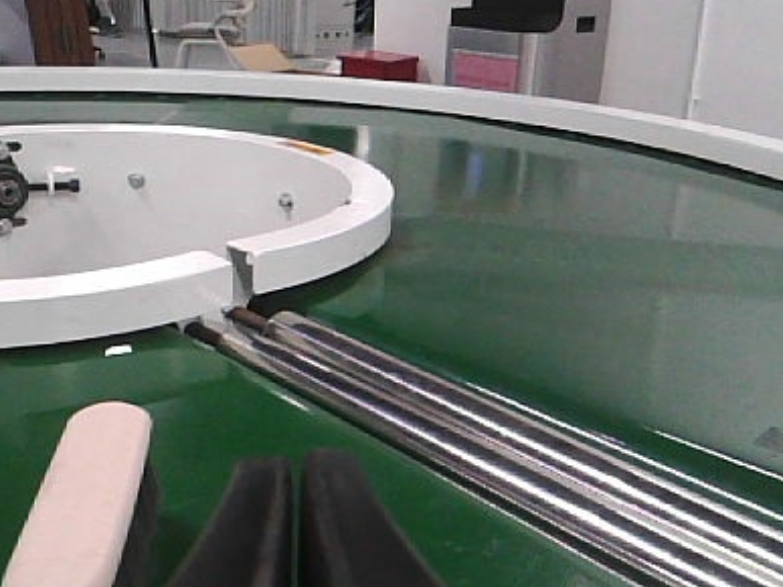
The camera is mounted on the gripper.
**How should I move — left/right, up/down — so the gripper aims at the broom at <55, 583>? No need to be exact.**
7cm left and 14cm down

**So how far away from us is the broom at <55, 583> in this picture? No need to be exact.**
32cm

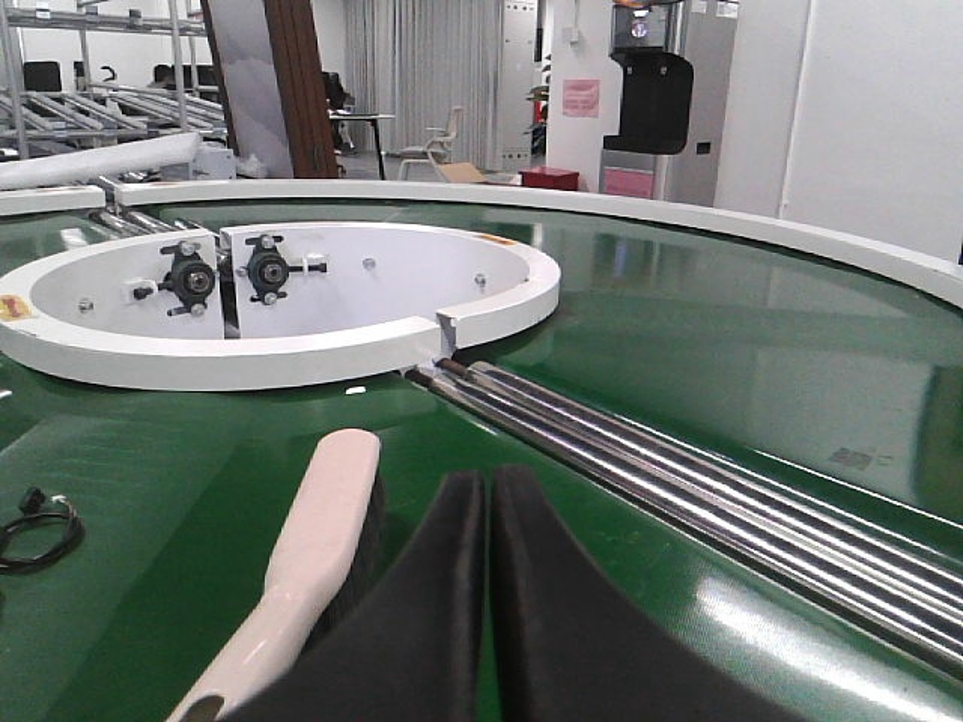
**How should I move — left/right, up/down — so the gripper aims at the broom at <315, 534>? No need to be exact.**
8cm left and 14cm down

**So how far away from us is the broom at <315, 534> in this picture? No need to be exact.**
34cm

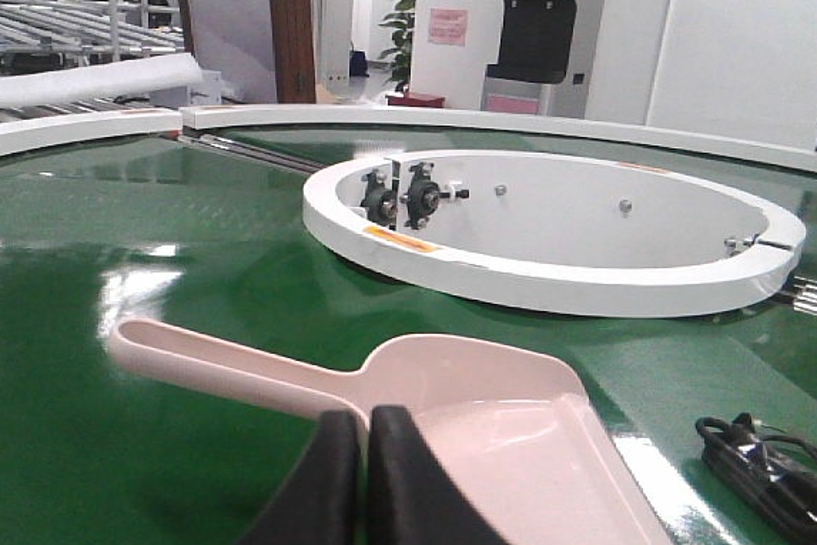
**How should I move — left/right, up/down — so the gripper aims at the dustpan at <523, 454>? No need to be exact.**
10cm right and 18cm down

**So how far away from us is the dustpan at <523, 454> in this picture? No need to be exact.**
42cm

